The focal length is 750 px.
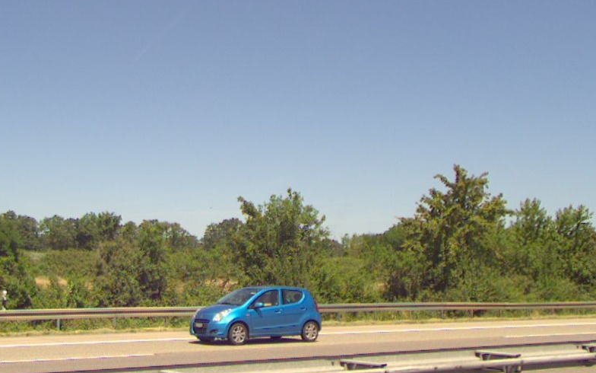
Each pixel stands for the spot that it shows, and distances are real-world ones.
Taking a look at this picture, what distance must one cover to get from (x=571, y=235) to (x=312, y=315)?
1250 inches

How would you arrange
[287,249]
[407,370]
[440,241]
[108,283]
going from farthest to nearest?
1. [440,241]
2. [287,249]
3. [108,283]
4. [407,370]

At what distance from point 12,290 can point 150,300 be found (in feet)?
17.8

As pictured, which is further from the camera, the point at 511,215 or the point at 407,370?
the point at 511,215

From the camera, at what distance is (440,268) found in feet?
125

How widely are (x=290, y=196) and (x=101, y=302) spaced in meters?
12.9

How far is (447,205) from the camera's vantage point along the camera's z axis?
3805 cm

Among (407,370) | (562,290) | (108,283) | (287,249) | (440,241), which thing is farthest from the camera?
(562,290)

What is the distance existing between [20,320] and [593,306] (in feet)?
99.7

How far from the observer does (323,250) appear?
3408 cm

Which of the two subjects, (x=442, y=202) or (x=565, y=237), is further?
(x=565, y=237)

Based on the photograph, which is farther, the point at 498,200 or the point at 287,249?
the point at 498,200

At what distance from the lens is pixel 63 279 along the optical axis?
26185mm

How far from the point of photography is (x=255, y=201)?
3272cm

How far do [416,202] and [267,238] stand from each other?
453 inches

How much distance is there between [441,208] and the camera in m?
38.3

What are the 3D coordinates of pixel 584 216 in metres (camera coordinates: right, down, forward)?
(16.27, 1.81, 47.44)

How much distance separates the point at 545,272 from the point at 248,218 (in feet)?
64.6

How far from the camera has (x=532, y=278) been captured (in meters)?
43.8

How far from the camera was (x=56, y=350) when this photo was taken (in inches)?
574

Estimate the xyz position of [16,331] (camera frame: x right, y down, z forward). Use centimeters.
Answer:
(-795, 391, 2002)

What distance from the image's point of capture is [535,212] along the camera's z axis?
47.5m

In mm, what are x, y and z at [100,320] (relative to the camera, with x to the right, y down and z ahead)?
(-7143, 4642, 26252)
